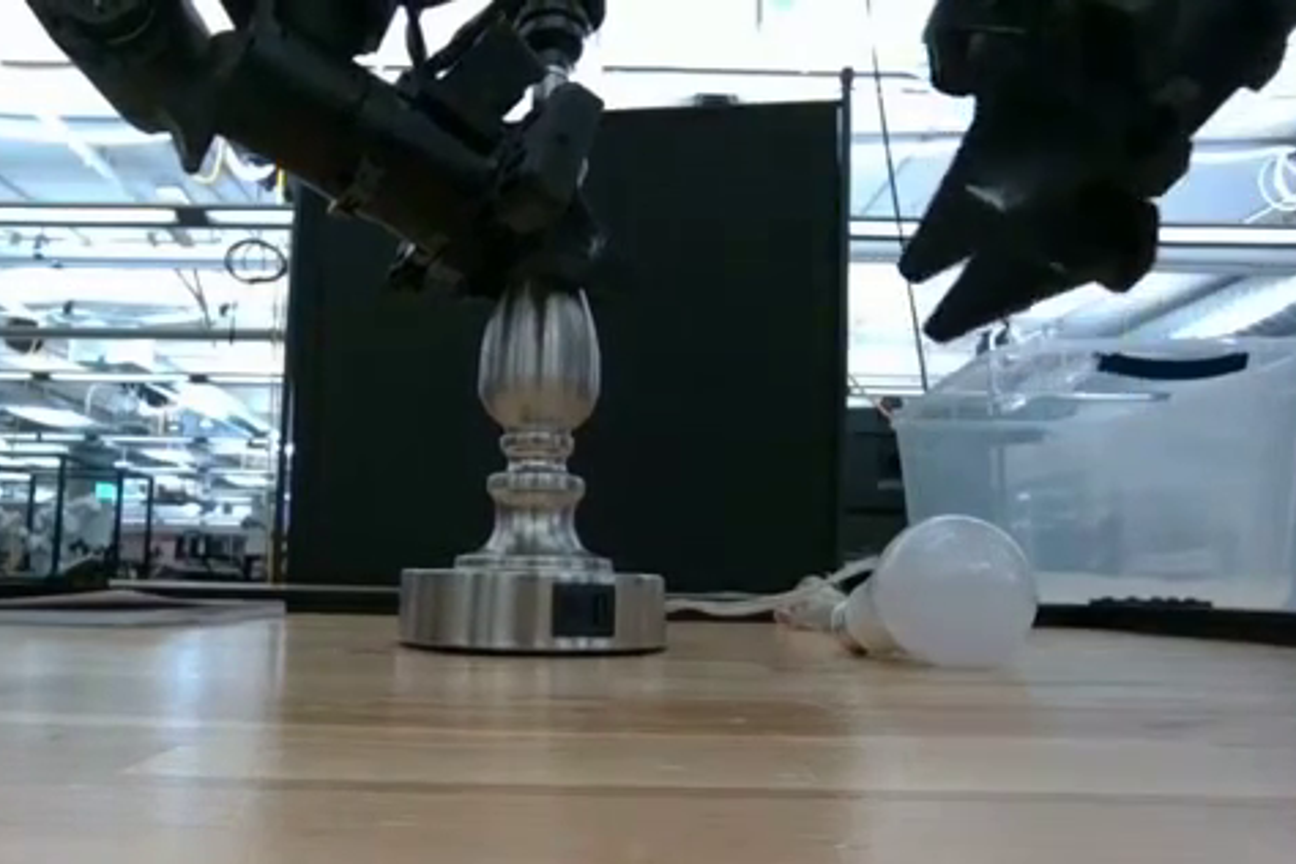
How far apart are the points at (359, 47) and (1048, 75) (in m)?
0.28
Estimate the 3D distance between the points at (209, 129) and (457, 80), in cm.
11.1
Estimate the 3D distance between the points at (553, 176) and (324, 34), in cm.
14.1
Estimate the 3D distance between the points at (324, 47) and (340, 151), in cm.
4.3
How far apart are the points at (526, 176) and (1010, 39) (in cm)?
19.6
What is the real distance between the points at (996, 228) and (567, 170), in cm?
15.7
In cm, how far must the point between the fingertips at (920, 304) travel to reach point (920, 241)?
3.6
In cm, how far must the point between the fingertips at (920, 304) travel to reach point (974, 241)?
4.2
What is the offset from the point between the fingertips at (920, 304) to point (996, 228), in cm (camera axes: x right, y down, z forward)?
0.9, -1.8, -4.3
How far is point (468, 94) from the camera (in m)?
0.40
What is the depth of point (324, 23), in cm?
38.8
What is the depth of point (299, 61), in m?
0.36
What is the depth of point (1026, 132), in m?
0.31
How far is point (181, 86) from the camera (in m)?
0.39
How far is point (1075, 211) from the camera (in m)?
0.37
